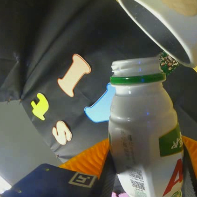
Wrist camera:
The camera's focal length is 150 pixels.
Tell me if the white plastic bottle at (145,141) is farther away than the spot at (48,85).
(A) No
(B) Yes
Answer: A
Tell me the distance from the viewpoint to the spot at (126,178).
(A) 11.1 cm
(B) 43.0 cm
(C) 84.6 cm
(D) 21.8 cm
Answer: A
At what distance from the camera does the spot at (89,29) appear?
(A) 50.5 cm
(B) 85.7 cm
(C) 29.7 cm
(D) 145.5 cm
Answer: B
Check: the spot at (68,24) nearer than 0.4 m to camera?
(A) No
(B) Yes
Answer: A
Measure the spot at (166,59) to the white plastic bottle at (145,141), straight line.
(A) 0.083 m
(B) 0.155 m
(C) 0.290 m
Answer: C
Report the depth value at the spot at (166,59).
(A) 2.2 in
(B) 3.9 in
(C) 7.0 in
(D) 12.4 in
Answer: D
